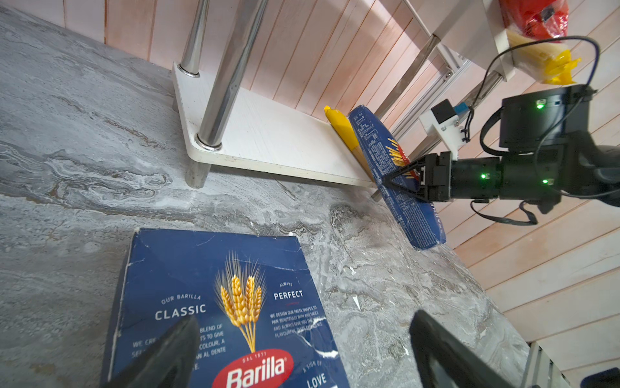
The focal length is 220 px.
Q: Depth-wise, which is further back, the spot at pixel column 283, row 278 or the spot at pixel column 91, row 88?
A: the spot at pixel column 91, row 88
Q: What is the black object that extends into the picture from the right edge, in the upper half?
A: It is a robotic arm with a gripper.
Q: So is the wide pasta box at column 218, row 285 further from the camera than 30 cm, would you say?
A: nope
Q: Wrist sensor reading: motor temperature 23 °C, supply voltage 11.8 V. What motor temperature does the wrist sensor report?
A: 23 °C
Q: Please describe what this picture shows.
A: The picture shows a robot's workspace with a grey, marble-patterned surface, a white shelf with metal posts, blue boxes, and a black robotic arm against a wall of pale wooden planks.
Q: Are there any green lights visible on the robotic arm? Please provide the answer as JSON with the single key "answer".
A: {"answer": "yes"}
